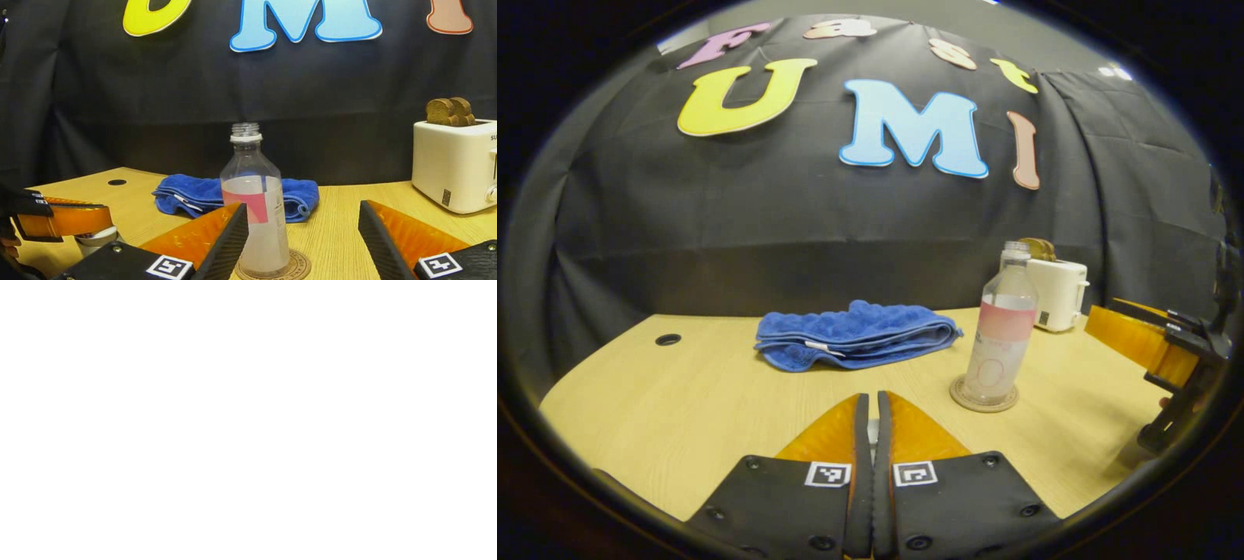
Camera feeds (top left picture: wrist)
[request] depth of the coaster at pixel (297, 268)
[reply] 9.6 in
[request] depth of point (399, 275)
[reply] 2.7 in
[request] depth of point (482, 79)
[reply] 13.7 in
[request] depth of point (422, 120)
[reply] 16.8 in
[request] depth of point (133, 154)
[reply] 28.9 in
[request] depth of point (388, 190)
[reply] 17.3 in
